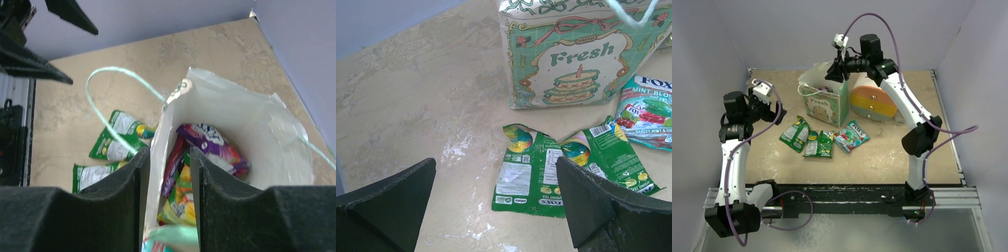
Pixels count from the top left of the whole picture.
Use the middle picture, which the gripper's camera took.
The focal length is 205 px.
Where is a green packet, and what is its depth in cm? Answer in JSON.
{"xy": [528, 170], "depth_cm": 34.7}
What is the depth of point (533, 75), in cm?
29.2
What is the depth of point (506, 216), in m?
0.36
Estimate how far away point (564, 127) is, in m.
0.41
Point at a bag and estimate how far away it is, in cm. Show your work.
Pixel: (572, 58)
Edge pixels: (504, 54), (650, 54)
Size in the image = 650 - 504 = 146 px
True size ≈ 20.0 cm
Distance = focal length · true size / size in the image = 205 · 20.0 / 146 = 28.1 cm
